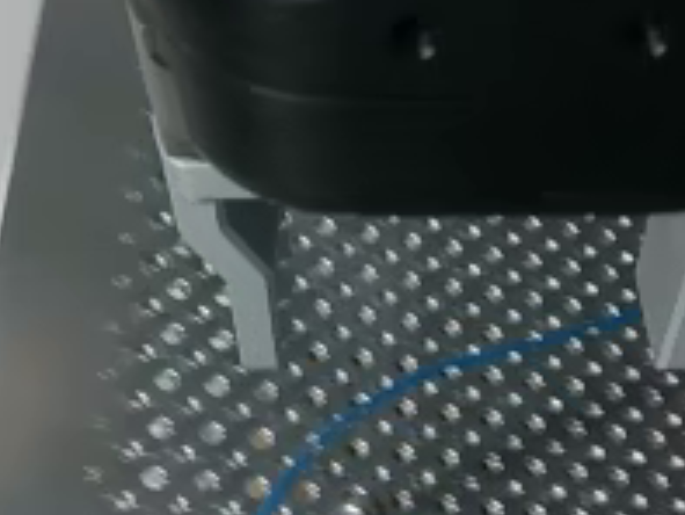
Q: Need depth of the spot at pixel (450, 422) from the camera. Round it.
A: about 18 in
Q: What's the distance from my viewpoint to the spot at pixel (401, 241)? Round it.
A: about 19 in
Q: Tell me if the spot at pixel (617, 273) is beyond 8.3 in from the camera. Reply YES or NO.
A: YES
